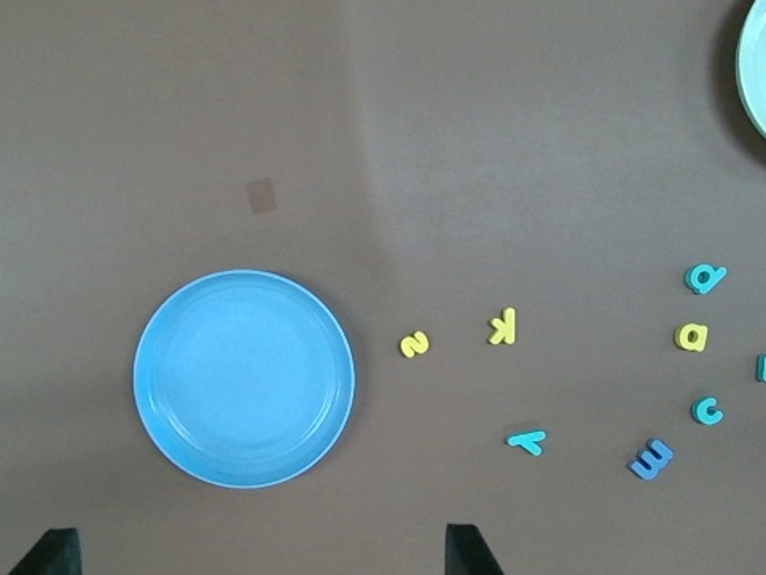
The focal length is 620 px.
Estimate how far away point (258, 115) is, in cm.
56.2
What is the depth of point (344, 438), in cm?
57.9
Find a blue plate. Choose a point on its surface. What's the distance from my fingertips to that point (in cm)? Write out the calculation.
Where the fingertips would meet: at (265, 538), depth ≈ 16.4 cm
Blue plate: at (244, 373), depth ≈ 56.9 cm
Ahead = object depth - fingertip depth = 56.9 - 16.4 = 40.5 cm
Right of the fingertips ≈ -4.5 cm
Down from the fingertips ≈ 0.1 cm
Straight-line distance = √(ahead² + right² + down²) = √(40.5² + (-4.5)² + 0.1²) = 40.7 cm
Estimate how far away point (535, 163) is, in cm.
56.4
